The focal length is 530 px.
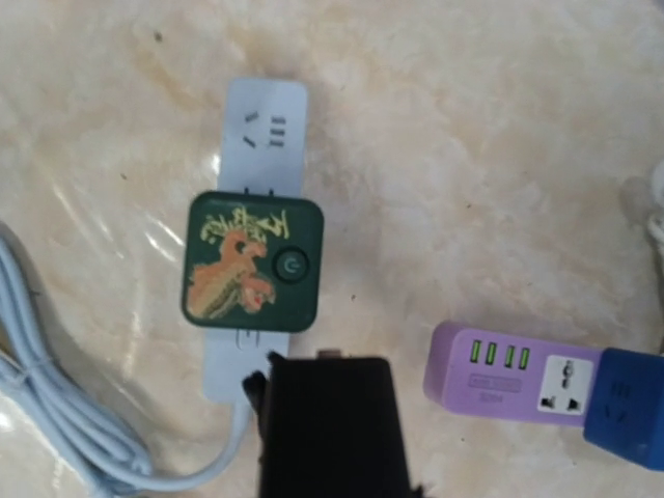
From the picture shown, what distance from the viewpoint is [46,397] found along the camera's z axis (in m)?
0.252

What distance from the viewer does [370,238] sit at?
1.012 ft

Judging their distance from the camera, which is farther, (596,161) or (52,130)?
(596,161)

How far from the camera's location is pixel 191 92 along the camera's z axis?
0.296 m

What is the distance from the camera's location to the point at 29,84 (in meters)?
0.282

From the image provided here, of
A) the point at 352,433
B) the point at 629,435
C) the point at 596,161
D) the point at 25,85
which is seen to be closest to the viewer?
the point at 352,433

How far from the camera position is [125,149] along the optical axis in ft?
0.948

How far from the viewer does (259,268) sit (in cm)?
21.2

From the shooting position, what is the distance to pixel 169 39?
11.64 inches

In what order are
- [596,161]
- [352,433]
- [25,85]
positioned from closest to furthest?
[352,433] < [25,85] < [596,161]

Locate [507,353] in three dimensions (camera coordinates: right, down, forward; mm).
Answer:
(102, 59, 287)

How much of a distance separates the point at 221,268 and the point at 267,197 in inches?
1.36

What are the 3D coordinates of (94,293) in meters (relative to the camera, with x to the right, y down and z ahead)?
(-0.131, 0.025, 0.283)

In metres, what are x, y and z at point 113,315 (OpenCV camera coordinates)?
(-0.120, 0.037, 0.284)

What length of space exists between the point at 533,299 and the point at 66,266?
0.928 ft

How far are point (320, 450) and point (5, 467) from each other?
0.909 ft

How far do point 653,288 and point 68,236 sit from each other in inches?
15.07

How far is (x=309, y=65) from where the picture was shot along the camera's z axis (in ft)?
1.009

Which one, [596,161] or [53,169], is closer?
[53,169]

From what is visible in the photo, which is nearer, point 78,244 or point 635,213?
point 78,244

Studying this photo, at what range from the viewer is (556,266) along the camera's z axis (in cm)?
32.7
